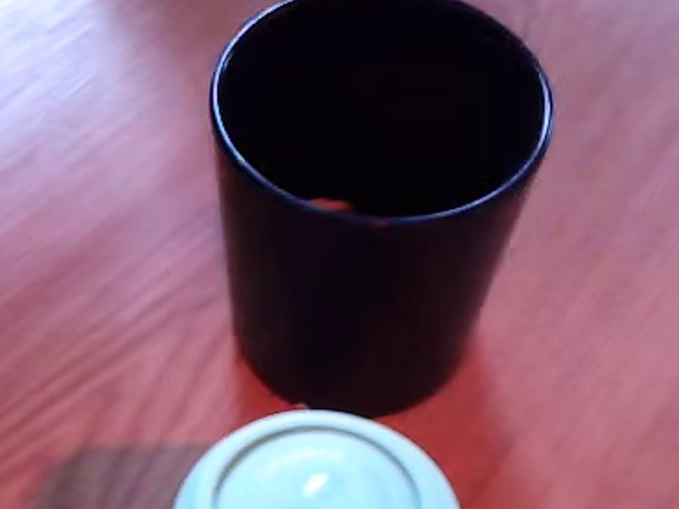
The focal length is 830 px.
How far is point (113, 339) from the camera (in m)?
0.279
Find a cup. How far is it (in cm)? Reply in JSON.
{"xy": [381, 113], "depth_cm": 25.1}
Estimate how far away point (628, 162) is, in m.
0.318
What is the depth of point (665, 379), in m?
0.271
